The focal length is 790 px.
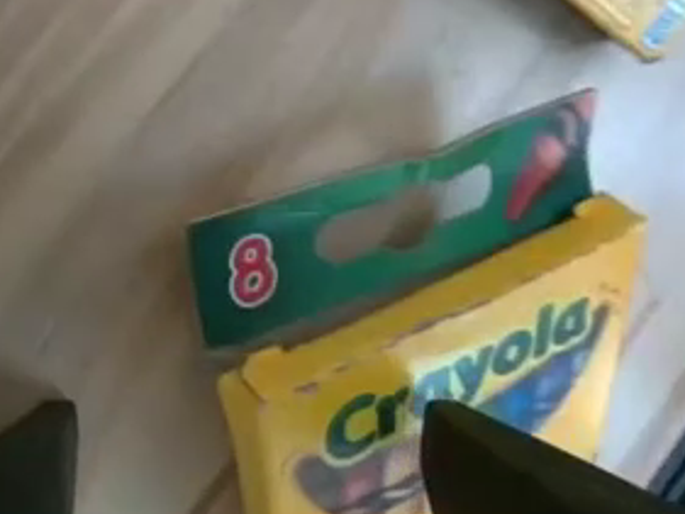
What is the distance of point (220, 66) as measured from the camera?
101 millimetres

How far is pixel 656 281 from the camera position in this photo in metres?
0.20

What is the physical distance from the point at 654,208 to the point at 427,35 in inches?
3.30

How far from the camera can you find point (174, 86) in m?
0.10

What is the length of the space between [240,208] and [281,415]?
27mm

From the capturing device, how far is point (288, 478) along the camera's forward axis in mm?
104

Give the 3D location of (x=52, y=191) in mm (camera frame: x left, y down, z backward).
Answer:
(35, -8, -91)

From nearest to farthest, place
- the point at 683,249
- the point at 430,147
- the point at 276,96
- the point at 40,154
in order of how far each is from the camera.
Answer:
the point at 40,154
the point at 276,96
the point at 430,147
the point at 683,249

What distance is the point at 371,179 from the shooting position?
0.380 ft

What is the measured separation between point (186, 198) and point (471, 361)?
0.156 ft

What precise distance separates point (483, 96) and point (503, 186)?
18mm

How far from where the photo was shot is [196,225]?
0.10m

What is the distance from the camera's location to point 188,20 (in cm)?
9.6

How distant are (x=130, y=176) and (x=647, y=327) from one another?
0.14 m

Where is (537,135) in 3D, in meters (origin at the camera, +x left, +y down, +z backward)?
(-0.029, -0.019, -0.130)

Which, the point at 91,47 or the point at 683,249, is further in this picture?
the point at 683,249

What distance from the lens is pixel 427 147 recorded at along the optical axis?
0.13m

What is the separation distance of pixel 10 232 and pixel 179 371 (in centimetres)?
3.4

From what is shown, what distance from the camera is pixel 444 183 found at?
12.4cm

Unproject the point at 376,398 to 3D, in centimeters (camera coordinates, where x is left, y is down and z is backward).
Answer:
(-0.4, 1.9, -10.9)

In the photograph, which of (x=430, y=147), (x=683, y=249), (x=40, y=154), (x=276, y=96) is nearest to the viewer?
(x=40, y=154)

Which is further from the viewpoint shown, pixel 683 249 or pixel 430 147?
pixel 683 249

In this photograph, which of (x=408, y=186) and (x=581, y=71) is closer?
(x=408, y=186)
